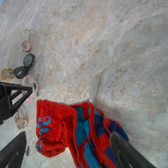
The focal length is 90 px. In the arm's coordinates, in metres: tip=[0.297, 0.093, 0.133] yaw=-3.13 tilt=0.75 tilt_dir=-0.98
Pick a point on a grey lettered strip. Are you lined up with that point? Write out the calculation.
Grey lettered strip: pixel (94, 89)
Where the gripper would land if it went straight down: (93, 120)
Error right in the image ~ -0.002 m
Error up in the image ~ 0.056 m
Image right, in the arm's axes = (cos(yaw), sin(yaw)) = (cos(-3.13), sin(-3.13)) = (-1.000, -0.012)
Image up, in the arm's axes = (-sin(yaw), cos(yaw)) = (0.012, -1.000)
Move = error right * image right + error up * image up = -0.002 * (-1.000, -0.012) + 0.056 * (0.012, -1.000) = (0.003, -0.056) m
New position = tip + move = (0.297, 0.093) + (0.003, -0.056) = (0.300, 0.037) m
Length of the move = sqrt(0.003**2 + (-0.056)**2) = 0.056 m
Lined up (within 0.02 m)? 0.056 >= 0.02, so no
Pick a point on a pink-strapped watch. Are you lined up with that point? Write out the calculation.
Pink-strapped watch: pixel (29, 82)
Where the gripper would land if it went straight down: (93, 120)
Error right in the image ~ -0.207 m
Error up in the image ~ 0.081 m
Image right, in the arm's axes = (cos(yaw), sin(yaw)) = (cos(-3.13), sin(-3.13)) = (-1.000, -0.012)
Image up, in the arm's axes = (-sin(yaw), cos(yaw)) = (0.012, -1.000)
Move = error right * image right + error up * image up = -0.207 * (-1.000, -0.012) + 0.081 * (0.012, -1.000) = (0.208, -0.079) m
New position = tip + move = (0.297, 0.093) + (0.208, -0.079) = (0.505, 0.014) m
Length of the move = sqrt(0.208**2 + (-0.079)**2) = 0.222 m
Lined up (within 0.02 m)? 0.222 >= 0.02, so no
